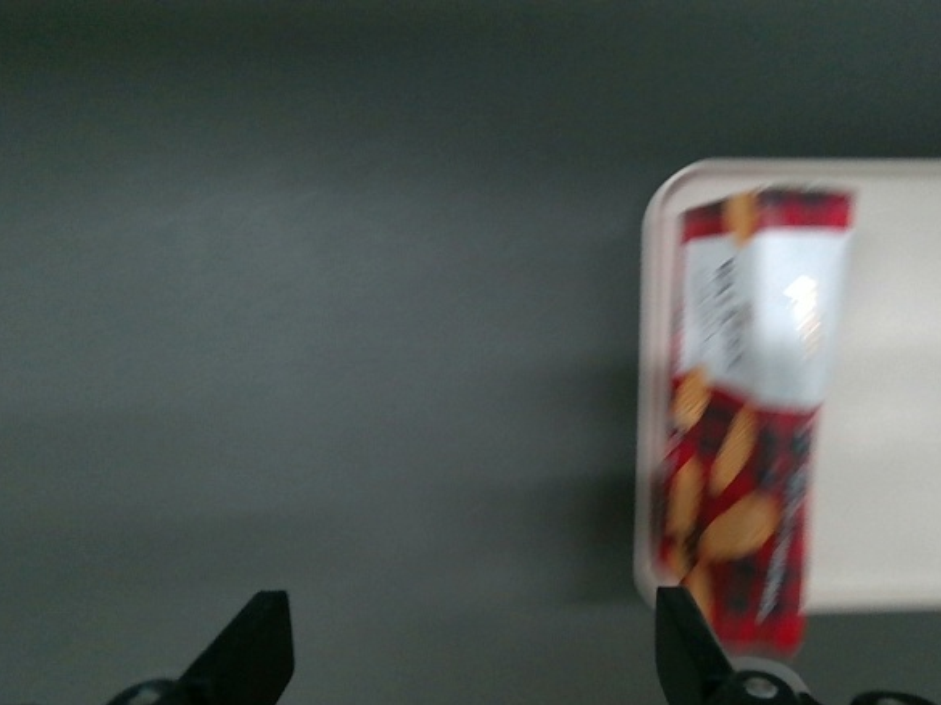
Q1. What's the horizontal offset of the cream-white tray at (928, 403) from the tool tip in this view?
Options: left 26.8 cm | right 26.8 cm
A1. right 26.8 cm

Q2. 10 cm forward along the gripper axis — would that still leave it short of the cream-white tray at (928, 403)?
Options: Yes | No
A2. Yes

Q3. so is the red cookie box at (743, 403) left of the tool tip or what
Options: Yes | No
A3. No

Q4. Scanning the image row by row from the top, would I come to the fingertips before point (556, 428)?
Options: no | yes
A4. no

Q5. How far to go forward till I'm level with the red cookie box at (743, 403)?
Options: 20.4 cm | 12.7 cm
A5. 12.7 cm

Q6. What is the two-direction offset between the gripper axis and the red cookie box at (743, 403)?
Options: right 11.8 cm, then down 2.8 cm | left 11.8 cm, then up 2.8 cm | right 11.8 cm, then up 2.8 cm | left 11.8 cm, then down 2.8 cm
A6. right 11.8 cm, then up 2.8 cm

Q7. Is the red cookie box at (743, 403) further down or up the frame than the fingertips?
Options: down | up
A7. up

